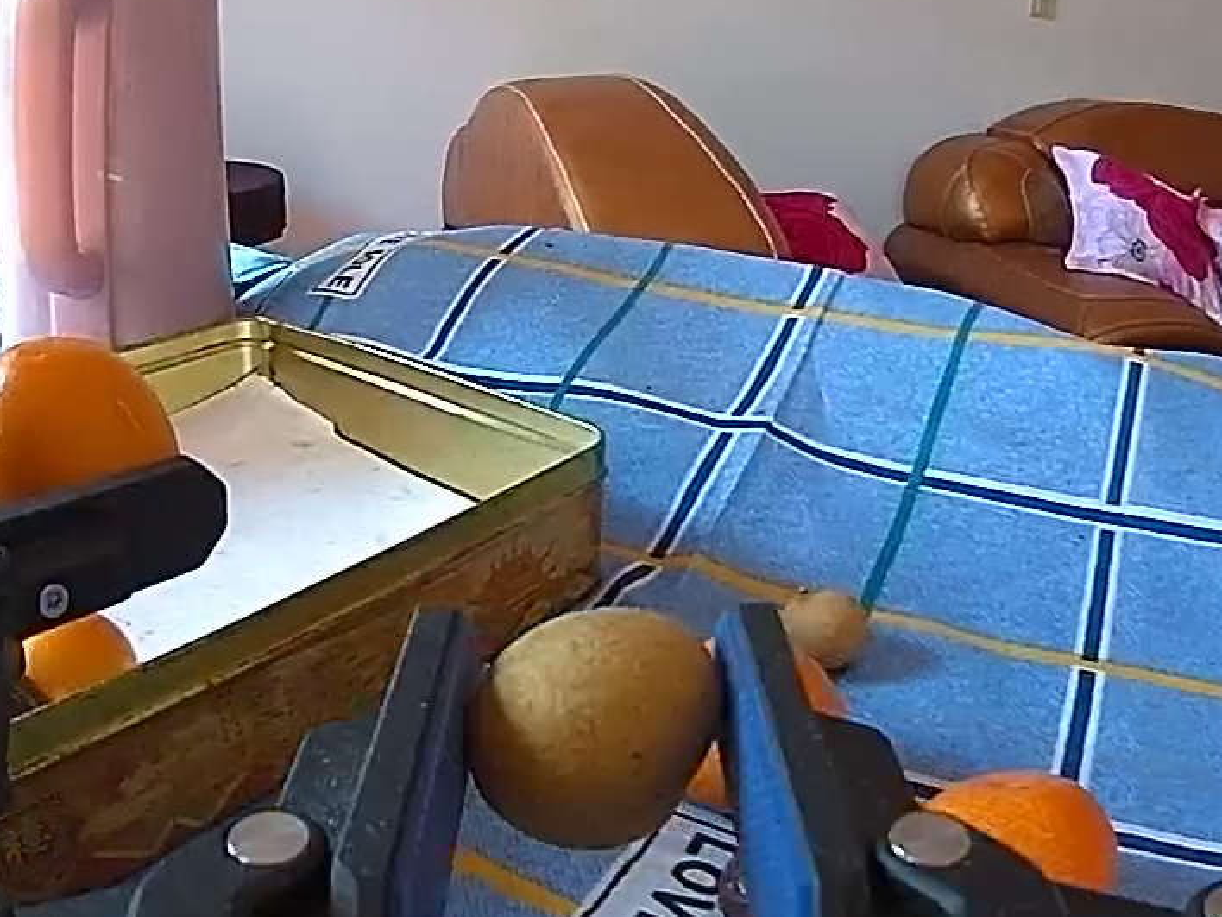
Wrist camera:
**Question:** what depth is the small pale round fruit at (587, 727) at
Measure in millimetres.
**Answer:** around 102 millimetres

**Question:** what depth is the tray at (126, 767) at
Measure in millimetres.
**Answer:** around 203 millimetres

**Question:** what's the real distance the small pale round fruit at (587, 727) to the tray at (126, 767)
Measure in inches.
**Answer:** around 6.0 inches

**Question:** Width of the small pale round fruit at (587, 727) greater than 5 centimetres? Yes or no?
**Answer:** no

